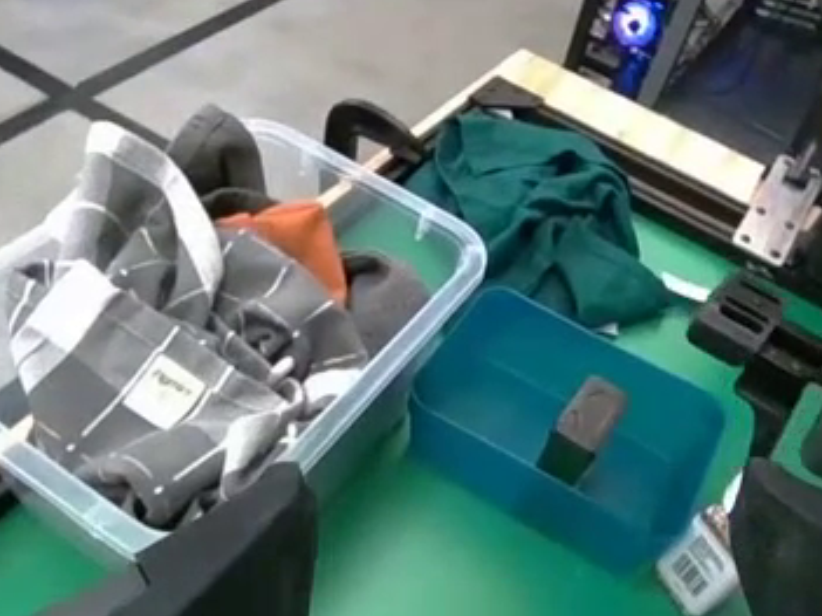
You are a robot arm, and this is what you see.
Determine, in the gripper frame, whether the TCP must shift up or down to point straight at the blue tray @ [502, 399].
down
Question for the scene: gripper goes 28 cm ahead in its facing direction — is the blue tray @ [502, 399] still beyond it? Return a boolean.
true
